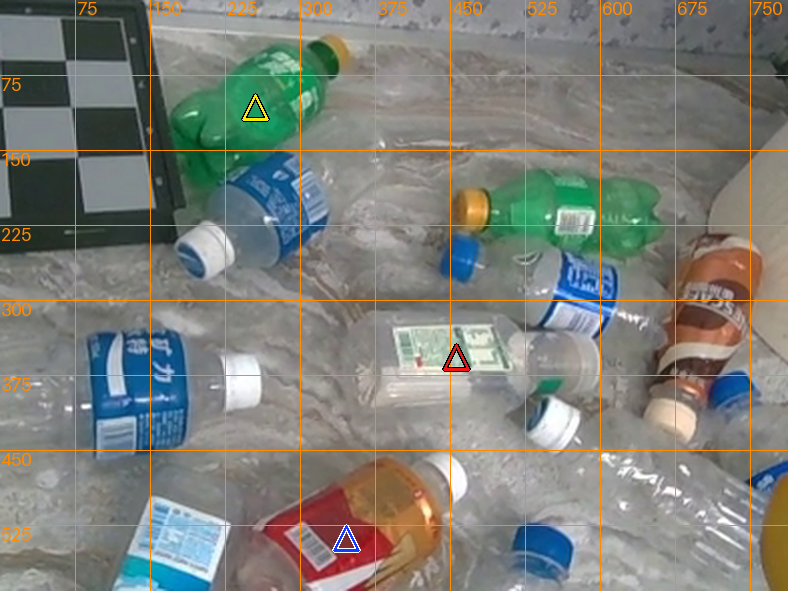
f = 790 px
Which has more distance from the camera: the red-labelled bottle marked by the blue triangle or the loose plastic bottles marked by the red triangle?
The farther one is the loose plastic bottles.

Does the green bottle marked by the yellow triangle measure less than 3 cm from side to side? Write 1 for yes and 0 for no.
0

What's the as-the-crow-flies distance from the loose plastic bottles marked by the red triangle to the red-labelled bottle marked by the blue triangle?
Around 12.4 cm, point to point.

